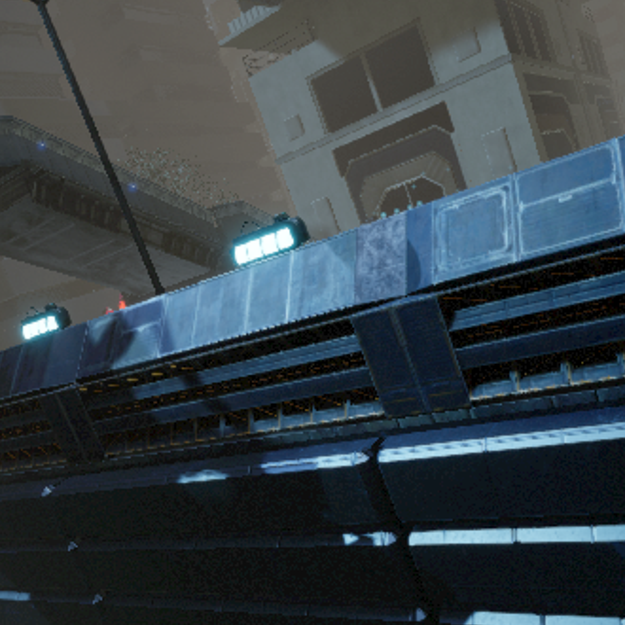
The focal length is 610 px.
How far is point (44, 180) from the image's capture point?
1615cm

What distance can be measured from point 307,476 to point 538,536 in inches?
99.4

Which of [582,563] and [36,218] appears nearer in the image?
[582,563]

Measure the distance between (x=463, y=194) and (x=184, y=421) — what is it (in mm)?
5004

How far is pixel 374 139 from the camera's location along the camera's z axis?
2656 centimetres

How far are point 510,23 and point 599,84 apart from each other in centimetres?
1657

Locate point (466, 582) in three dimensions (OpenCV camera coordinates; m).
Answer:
(1.56, 2.69, 5.82)

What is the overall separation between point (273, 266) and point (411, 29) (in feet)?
67.6

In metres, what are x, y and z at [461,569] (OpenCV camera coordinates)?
(1.50, 2.55, 5.81)

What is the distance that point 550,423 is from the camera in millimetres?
5068

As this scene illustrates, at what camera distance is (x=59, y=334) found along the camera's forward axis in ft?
34.1

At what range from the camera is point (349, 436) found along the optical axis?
670cm

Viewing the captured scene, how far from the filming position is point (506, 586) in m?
5.56

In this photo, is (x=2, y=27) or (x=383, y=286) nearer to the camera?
(x=383, y=286)

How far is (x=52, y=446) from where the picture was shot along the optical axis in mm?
10505

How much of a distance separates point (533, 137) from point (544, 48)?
27.2 ft

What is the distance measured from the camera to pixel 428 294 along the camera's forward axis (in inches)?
226

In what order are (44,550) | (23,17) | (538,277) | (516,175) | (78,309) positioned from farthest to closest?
(23,17)
(78,309)
(44,550)
(516,175)
(538,277)

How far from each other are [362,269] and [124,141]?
1569 inches

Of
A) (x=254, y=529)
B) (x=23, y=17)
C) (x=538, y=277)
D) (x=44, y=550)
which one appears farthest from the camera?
(x=23, y=17)

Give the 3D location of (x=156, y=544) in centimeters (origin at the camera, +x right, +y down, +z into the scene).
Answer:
(-205, 319, 876)

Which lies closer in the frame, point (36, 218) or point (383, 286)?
point (383, 286)

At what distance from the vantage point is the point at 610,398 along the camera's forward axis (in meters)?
4.87
